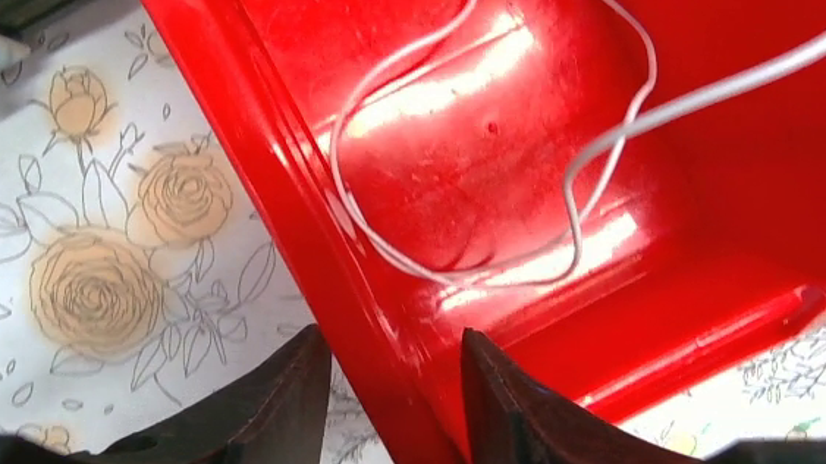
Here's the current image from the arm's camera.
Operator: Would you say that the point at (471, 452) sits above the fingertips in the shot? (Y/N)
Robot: N
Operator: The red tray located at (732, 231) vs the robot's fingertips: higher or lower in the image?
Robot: higher
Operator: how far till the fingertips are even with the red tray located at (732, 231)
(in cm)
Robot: 3.7 cm
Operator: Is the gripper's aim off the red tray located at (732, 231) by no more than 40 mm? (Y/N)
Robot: N
